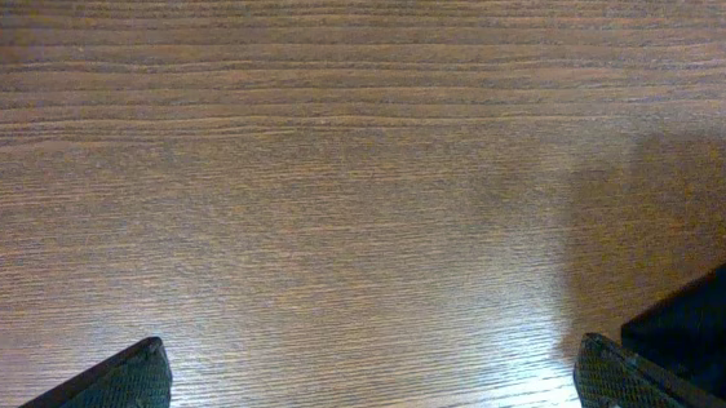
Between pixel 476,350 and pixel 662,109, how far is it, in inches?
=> 5.9 in
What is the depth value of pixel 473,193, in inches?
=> 7.7 in
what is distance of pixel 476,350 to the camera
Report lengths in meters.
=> 0.212 m
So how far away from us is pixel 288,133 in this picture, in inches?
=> 7.3 in
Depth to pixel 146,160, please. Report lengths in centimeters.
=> 18.4 cm
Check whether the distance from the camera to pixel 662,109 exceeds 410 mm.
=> no
